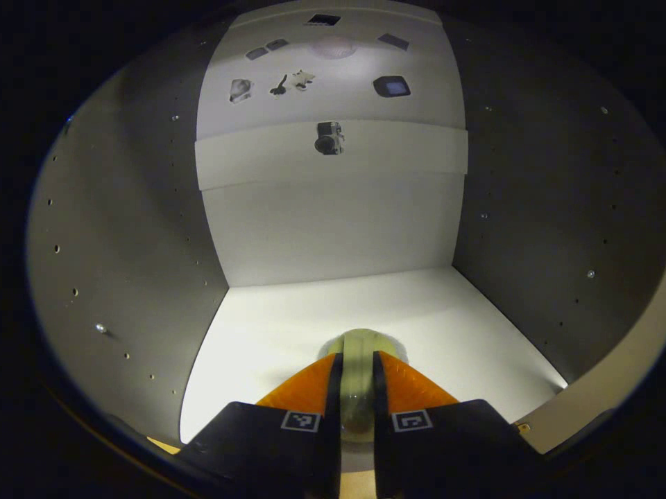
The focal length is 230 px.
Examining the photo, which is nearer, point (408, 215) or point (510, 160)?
point (510, 160)

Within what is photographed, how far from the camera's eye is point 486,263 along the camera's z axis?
0.239m

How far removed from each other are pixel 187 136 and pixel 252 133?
0.277 feet

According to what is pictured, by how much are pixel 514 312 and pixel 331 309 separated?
22.5 cm

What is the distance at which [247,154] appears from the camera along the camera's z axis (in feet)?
0.766

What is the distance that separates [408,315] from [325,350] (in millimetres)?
107

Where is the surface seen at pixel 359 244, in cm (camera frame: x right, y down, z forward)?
(3.6, -0.8, 30.2)

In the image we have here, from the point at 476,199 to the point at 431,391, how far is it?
10.67 inches

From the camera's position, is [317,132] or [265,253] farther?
[265,253]

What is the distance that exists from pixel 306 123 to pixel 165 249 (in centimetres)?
22.0

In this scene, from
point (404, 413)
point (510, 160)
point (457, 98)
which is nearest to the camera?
point (404, 413)

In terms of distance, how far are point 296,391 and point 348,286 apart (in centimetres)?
22.2

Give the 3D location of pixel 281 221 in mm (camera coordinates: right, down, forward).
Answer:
(-67, -41, 277)

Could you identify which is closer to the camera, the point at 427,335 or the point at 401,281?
the point at 427,335

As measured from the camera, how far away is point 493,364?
0.477ft

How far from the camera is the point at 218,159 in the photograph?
23.0 cm

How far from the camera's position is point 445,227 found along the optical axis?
11.81 inches

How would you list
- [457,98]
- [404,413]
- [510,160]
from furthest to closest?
[457,98]
[510,160]
[404,413]

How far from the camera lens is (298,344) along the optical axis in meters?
0.211

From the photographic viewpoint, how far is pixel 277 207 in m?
0.268

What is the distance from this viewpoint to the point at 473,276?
0.270 metres

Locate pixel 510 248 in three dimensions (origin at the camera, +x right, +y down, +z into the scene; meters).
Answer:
(0.200, -0.002, 0.193)

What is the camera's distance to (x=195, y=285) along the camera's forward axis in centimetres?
22.0
